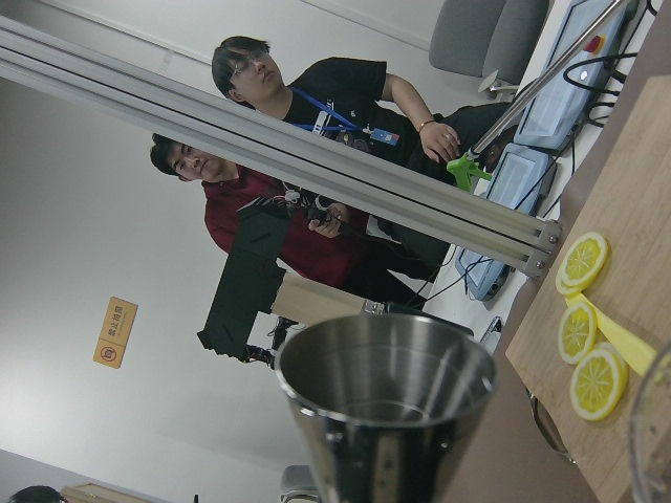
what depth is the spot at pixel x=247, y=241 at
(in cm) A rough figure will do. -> 122 cm
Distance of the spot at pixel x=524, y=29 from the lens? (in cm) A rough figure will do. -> 204 cm
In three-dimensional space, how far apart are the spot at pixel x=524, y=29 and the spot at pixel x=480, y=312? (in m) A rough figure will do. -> 1.58 m
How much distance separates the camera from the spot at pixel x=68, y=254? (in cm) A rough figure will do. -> 254 cm
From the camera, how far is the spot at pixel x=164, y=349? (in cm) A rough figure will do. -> 265 cm
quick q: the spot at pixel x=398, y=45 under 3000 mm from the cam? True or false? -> true
